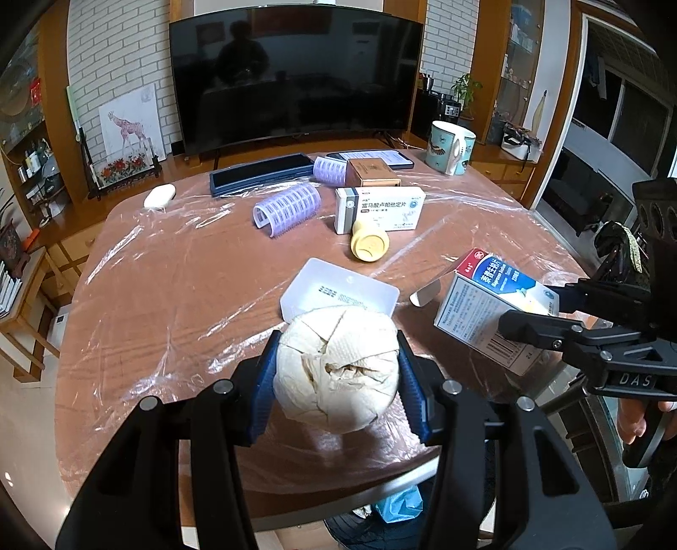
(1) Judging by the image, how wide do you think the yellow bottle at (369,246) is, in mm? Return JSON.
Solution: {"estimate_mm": 36}
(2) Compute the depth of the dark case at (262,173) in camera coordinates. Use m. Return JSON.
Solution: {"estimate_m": 0.335}
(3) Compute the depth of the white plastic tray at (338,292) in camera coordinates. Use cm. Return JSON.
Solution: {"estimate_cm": 19.5}
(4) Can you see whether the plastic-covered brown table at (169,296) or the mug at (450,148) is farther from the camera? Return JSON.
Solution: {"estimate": "mug"}
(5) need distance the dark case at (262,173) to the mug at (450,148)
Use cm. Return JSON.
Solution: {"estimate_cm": 31.1}
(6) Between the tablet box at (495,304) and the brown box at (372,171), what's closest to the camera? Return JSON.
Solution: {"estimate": "tablet box"}
